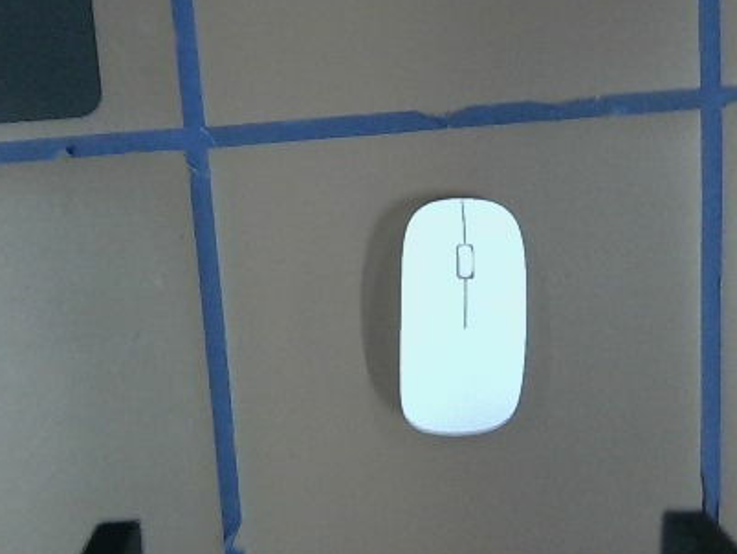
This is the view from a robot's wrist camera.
What depth does the camera see the point at (572, 177) at? A rough figure will do. Say it as you would aloud. four hundred five millimetres
What distance separates the point at (703, 17) from the camera? A rough figure will do. Say it as you would aloud. three hundred ninety-three millimetres
How far off is the point at (497, 279) from whoever took this picture? A rough figure will do. Say it as you would aloud. three hundred ninety-three millimetres
How much distance separates the camera from the point at (605, 320)? A rough figure will do. Say it as you would aloud. four hundred twenty-two millimetres
Please tell me the depth of the point at (670, 182) as seen from the camera. A rough figure will do. Say it as you would aloud. four hundred nine millimetres
What is the distance between the camera and the point at (147, 147)? A rough figure will do. Say it as you would aloud. three hundred eighty-eight millimetres
What is the depth value of the point at (220, 386)? A rough figure will do. Say it as you would aloud. four hundred seventeen millimetres
